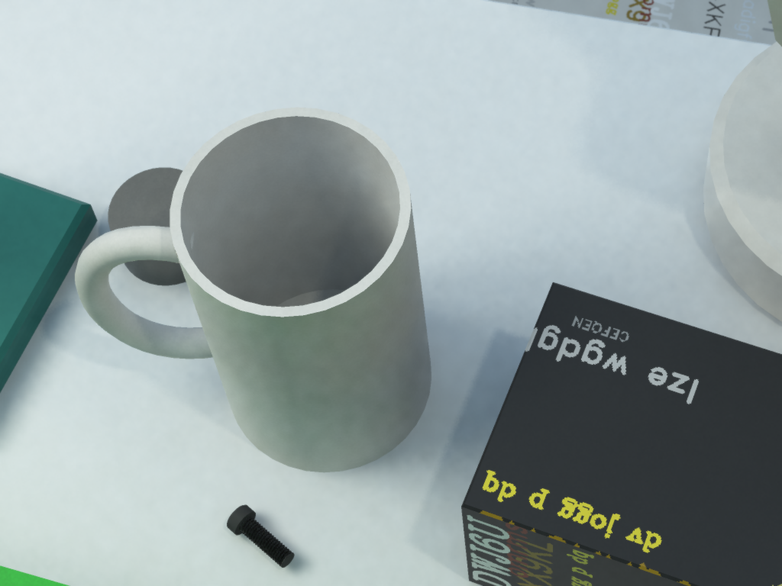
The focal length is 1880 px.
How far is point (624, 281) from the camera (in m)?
0.63
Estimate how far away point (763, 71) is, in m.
0.62
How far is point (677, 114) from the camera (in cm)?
65.6
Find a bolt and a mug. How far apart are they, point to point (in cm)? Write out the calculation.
Bolt: pixel (259, 535), depth ≈ 58.6 cm
Mug: pixel (289, 246), depth ≈ 60.0 cm
Difference across the image ≈ 9.1 cm
Depth difference = 60.0 - 58.6 = 1.4 cm
Distance = √(difference across the image² + depth difference²) = √(9.1² + 1.4²) = 9.2 cm
